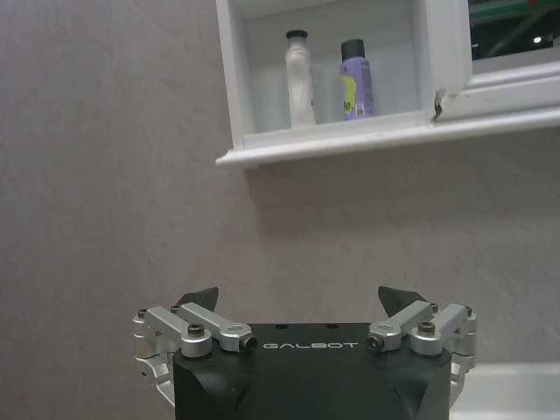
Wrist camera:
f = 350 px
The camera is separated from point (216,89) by 0.587m.
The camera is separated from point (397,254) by 0.559m.
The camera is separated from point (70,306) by 0.687m.
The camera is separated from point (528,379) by 0.519m.
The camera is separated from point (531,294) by 0.528m.
